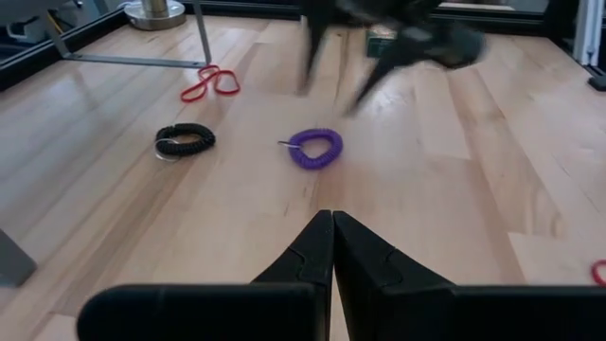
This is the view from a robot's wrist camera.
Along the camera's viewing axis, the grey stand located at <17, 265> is 179mm out.
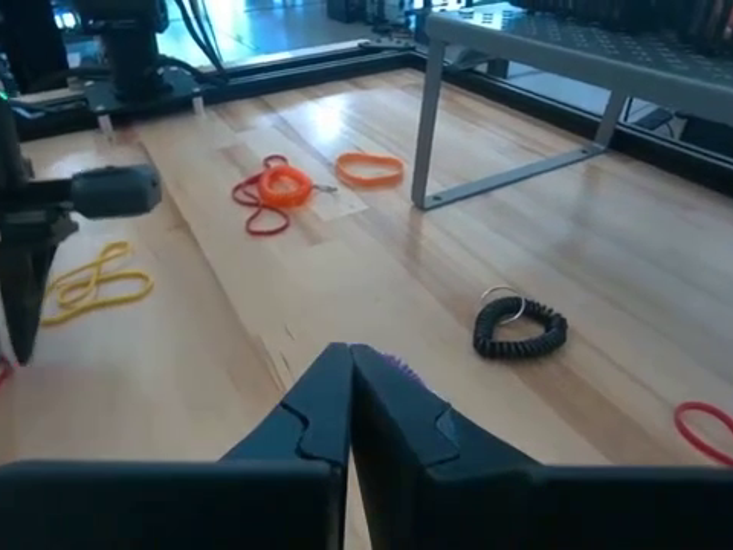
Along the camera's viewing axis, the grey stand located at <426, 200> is 389mm out.
